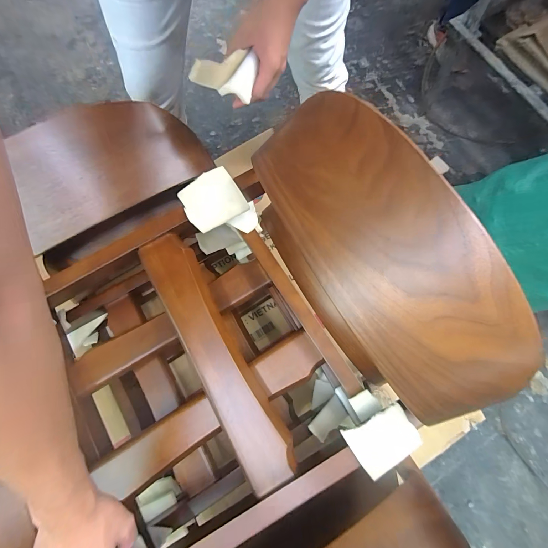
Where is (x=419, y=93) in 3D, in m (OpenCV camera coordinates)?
(0.601, -0.746, 1.172)

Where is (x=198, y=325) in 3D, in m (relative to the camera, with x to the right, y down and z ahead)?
(-0.128, 0.087, 0.481)

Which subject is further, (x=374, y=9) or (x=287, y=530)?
(x=374, y=9)

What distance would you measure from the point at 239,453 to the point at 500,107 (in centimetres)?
152.1

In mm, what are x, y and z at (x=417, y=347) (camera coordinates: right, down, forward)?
(152, 78, 300)

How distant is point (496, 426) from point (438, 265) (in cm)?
90.7

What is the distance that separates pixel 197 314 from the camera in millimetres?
484

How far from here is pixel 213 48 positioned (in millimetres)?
1311

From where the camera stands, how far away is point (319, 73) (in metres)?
0.62

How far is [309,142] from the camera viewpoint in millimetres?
341

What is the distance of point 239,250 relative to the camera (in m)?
0.77

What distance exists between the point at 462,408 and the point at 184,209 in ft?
1.62

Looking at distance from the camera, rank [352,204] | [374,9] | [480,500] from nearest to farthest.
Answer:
[352,204], [480,500], [374,9]

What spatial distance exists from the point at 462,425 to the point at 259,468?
652 mm

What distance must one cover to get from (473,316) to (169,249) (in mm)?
455

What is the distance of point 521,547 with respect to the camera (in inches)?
31.17

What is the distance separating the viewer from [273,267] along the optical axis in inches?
21.67

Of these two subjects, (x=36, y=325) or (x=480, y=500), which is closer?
(x=36, y=325)

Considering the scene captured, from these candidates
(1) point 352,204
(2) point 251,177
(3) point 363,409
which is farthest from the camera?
(2) point 251,177

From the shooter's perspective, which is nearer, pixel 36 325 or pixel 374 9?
pixel 36 325

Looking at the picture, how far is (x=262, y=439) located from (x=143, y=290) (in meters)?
0.47

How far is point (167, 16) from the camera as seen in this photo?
496mm

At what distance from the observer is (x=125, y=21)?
1.635 ft
